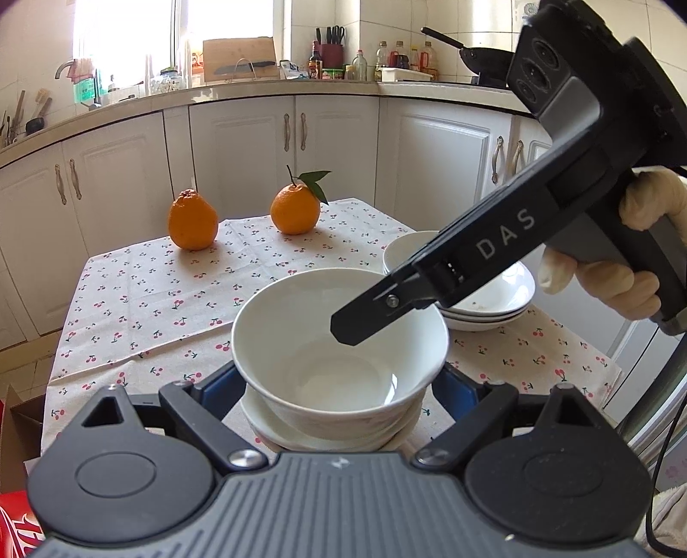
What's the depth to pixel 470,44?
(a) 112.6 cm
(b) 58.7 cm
a
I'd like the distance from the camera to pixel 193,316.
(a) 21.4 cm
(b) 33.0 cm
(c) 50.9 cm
b
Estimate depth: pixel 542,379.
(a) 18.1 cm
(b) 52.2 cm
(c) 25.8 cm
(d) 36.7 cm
c
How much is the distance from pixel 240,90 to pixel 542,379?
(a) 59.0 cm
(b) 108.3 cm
b
